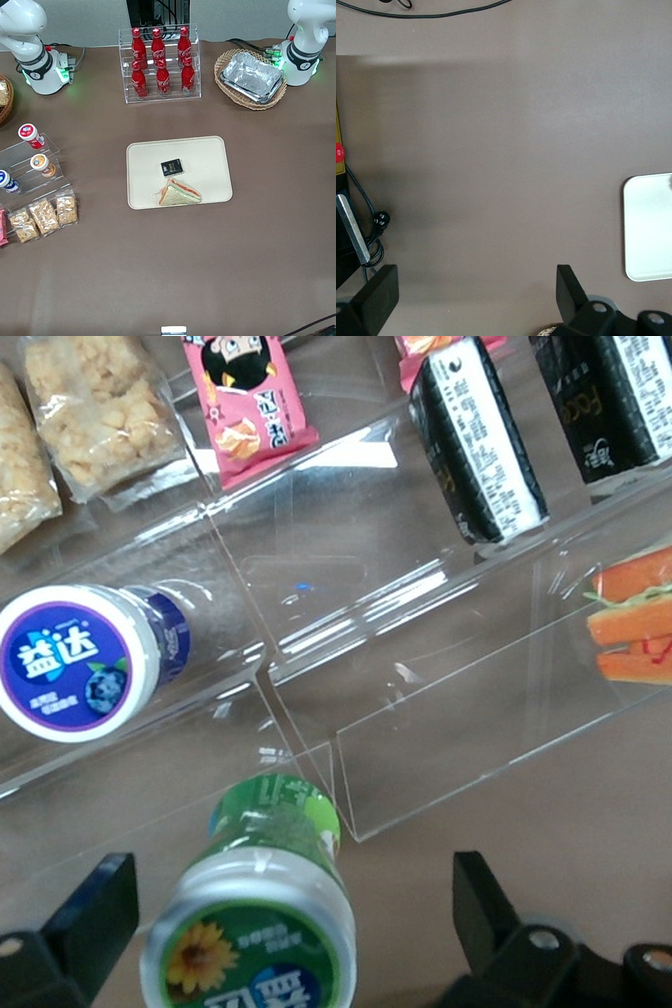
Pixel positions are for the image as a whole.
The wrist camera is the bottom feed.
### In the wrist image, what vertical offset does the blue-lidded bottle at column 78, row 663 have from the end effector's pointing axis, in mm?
up by 53 mm

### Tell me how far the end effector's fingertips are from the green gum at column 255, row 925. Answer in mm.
about 27 mm

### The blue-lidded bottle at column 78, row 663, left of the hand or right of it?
left

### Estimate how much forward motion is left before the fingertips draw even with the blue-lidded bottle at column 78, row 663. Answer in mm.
about 35 mm

